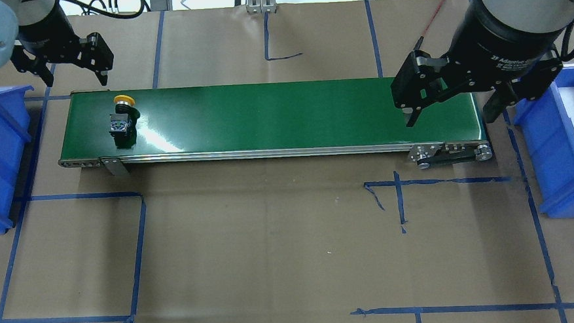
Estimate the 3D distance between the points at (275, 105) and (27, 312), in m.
0.589
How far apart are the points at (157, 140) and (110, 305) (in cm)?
31.2
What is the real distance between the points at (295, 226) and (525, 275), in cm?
40.8
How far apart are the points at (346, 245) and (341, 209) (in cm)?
7.0
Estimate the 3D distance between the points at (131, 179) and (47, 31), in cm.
35.3
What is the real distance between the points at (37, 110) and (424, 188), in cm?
82.1
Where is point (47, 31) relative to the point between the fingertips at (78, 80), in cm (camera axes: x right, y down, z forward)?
1.9, -2.9, -15.2
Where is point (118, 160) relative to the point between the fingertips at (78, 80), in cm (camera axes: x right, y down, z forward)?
3.5, 12.6, 10.8
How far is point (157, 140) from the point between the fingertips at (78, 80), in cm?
17.3
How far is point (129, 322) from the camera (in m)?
0.796
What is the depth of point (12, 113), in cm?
88.6
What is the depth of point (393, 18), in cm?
104.3
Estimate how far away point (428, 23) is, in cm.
103.6
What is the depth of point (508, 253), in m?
0.806
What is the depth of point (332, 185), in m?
0.881
